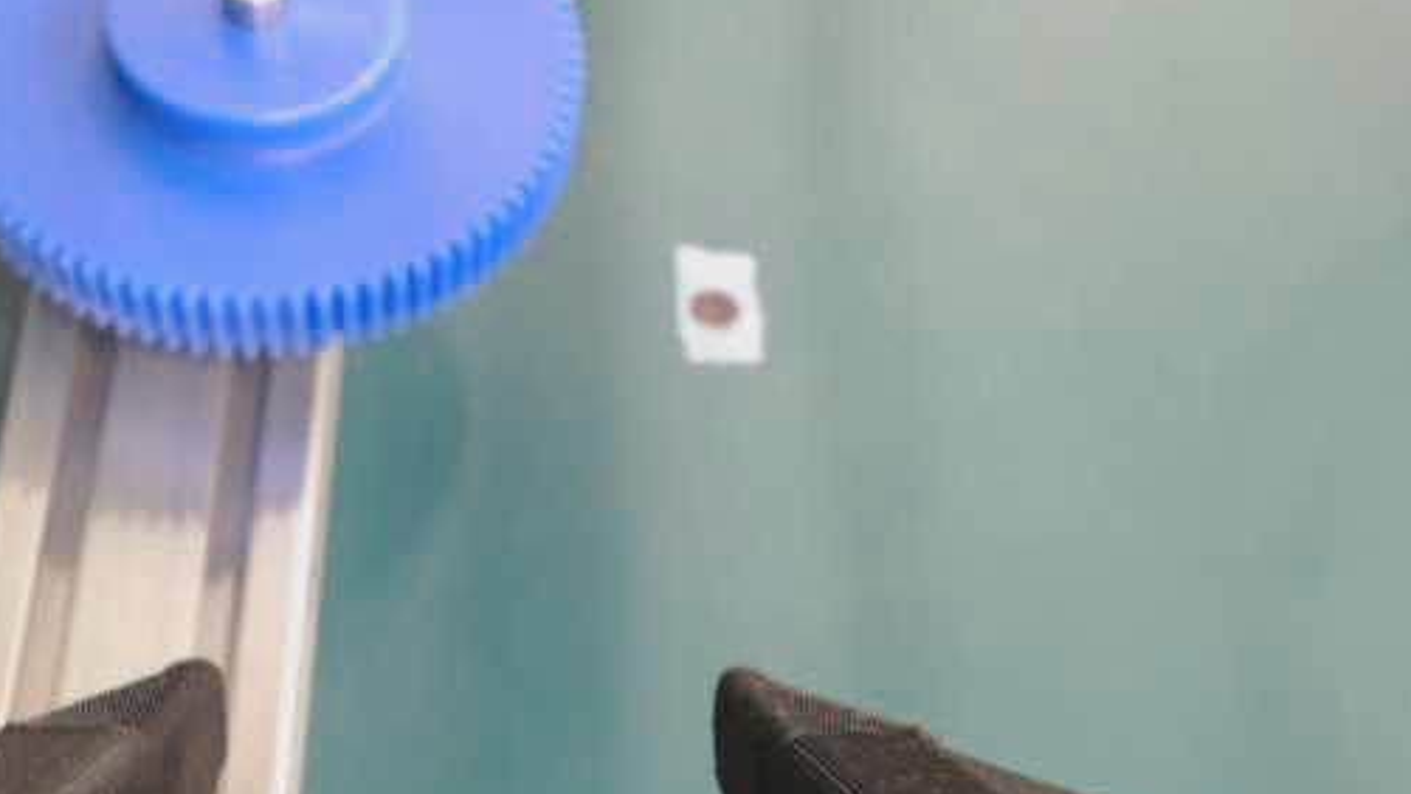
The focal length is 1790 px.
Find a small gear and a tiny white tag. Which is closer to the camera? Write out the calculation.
Small gear: pixel (240, 164), depth ≈ 32.7 cm
Tiny white tag: pixel (716, 280), depth ≈ 40.6 cm
Depths: 32.7 < 40.6
Closer: small gear
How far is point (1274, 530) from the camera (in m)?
0.383
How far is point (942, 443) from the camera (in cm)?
38.8
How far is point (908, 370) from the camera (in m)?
0.398
